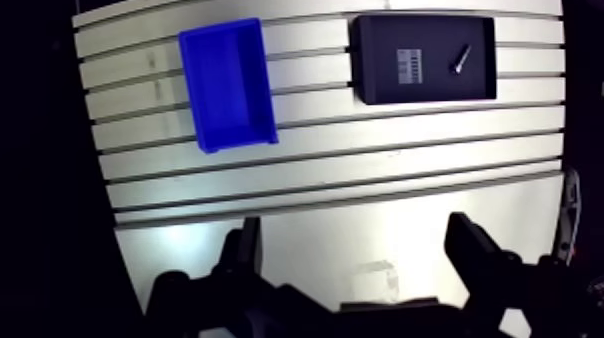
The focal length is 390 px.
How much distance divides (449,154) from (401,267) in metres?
0.205

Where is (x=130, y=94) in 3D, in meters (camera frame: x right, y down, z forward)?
(-0.254, -0.112, 0.523)

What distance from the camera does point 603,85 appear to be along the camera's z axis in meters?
1.523

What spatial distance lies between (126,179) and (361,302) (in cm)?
44.7

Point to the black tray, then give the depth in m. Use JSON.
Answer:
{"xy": [475, 81], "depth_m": 0.537}

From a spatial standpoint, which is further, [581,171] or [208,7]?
[581,171]

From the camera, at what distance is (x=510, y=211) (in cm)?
60.1

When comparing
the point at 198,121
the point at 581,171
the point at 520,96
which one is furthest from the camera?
the point at 581,171

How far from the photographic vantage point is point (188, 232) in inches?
22.97

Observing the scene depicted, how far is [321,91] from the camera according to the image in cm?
53.9

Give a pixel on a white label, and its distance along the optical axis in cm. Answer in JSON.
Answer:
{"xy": [412, 66], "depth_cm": 52.6}

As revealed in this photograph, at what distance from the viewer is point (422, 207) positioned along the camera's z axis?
59.2 cm

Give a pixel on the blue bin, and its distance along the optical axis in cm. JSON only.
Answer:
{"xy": [225, 82], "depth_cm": 52.4}

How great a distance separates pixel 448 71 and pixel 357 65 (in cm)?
14.0

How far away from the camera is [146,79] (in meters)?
0.524

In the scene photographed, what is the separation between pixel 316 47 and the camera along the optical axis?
519 mm

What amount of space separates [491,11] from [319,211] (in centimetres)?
42.2

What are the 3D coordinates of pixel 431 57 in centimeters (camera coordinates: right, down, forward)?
(19.0, -16.4, 52.4)

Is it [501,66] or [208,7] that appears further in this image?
[501,66]

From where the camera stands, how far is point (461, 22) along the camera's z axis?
510mm
